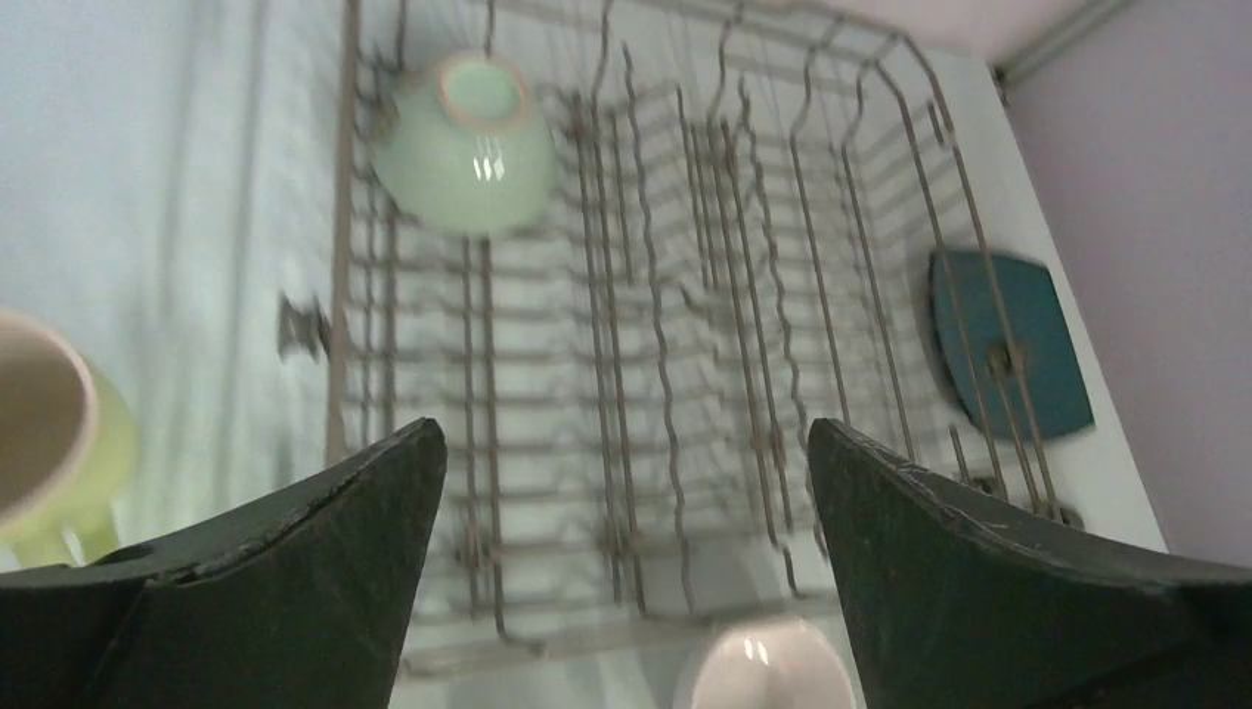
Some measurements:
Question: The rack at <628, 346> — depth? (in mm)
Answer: 432 mm

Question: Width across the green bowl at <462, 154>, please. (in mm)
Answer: 104 mm

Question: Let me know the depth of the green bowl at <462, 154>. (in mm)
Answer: 357 mm

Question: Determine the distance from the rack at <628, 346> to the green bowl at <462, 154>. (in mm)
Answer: 161 mm

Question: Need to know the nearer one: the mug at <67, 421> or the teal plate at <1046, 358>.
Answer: the mug

